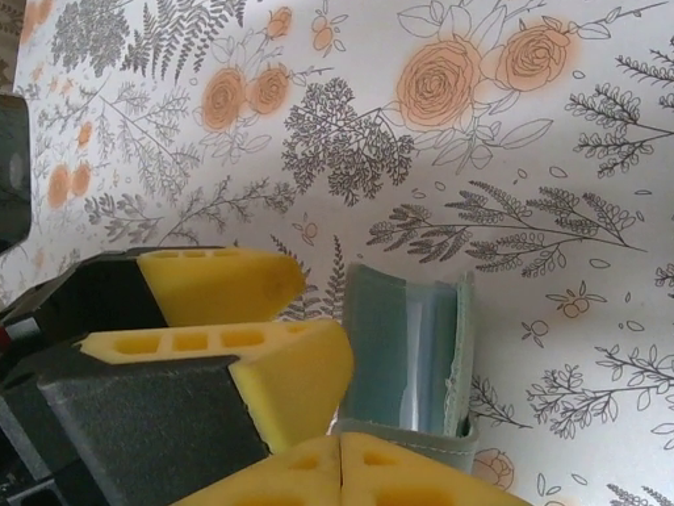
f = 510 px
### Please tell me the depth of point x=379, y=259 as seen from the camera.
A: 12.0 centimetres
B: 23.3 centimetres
B

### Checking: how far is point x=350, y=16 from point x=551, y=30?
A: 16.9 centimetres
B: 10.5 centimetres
B

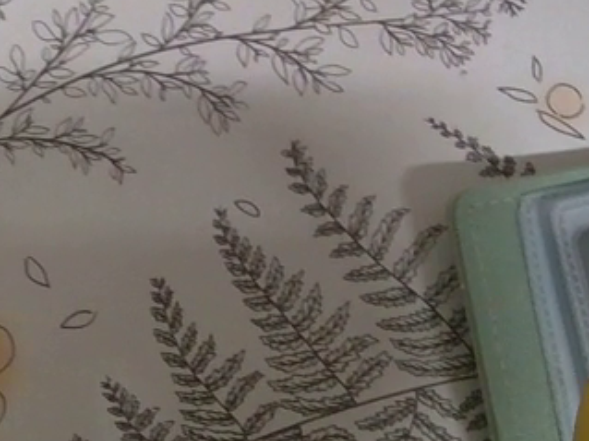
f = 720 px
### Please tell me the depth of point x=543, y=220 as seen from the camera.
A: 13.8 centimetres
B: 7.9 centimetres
A

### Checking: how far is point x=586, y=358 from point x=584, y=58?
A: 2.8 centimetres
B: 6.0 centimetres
B

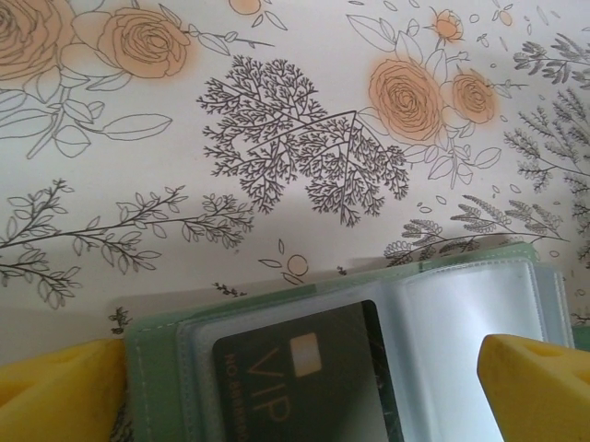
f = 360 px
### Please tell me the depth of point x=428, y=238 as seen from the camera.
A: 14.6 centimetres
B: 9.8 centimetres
A

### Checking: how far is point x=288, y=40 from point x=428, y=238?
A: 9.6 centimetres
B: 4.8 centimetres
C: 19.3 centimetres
A

